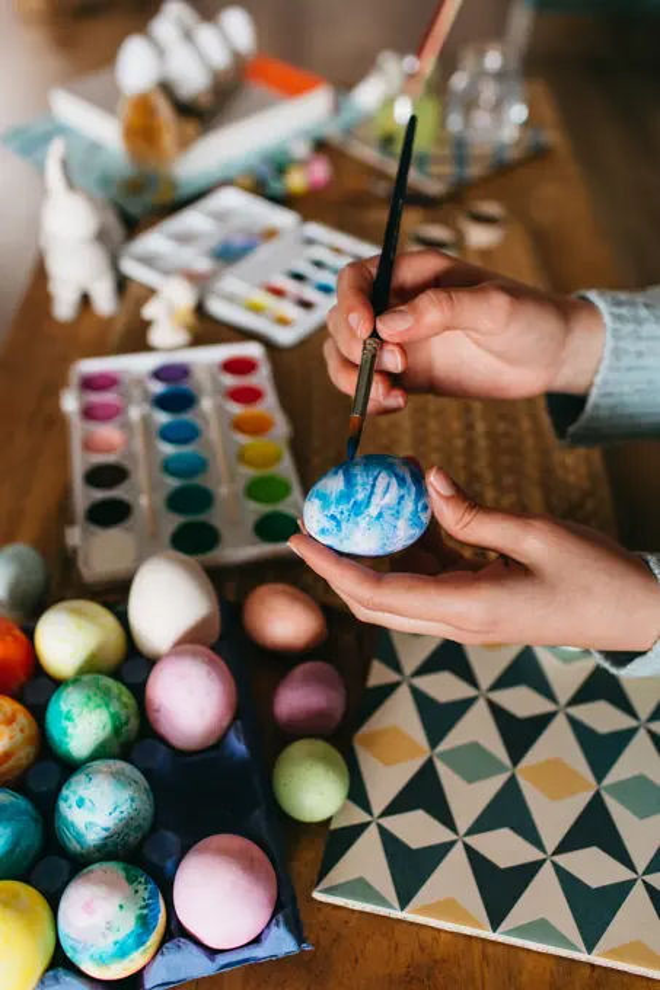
Of the white ceramic bunny figurine at (75, 243) and the paintbrush at (382, 293), which lies nearer to the camera?
The paintbrush
Compute the depth of pixel (630, 580) in camera coordinates. Roughly is fine.
About 62 centimetres
Straight-line distance, the white ceramic bunny figurine at (75, 243) to the paintbrush at (382, 293)? Roughly is fine.
About 25 centimetres
please estimate depth for the dyed easter egg at (369, 505)
Roughly is fine.
About 61 centimetres
Looking at this photo, what's the depth of pixel (279, 337)? Roughly is fine.
About 85 centimetres
the depth at pixel (255, 80)? Roughly is fine.
About 104 centimetres
